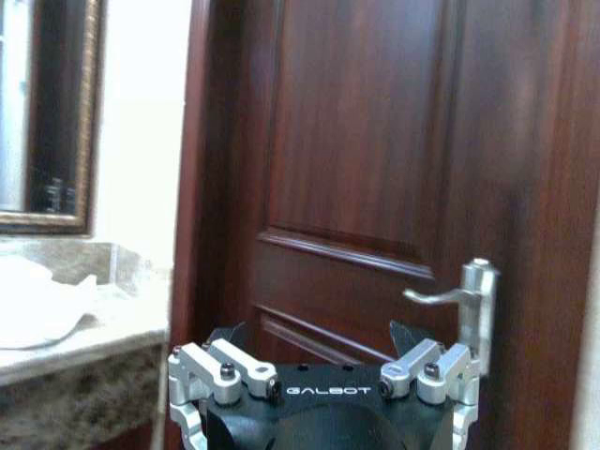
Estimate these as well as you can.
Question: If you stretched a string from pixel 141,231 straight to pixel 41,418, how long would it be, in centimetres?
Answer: 43.2 centimetres.

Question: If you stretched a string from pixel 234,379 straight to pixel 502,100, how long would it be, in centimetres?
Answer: 53.9 centimetres.

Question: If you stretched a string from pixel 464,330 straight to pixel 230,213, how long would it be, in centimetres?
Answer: 60.9 centimetres.

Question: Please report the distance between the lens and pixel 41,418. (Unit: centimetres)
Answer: 63.5 centimetres.

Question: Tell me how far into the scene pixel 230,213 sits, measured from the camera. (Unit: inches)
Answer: 33.6 inches.

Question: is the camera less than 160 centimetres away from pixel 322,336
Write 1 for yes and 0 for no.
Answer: 1

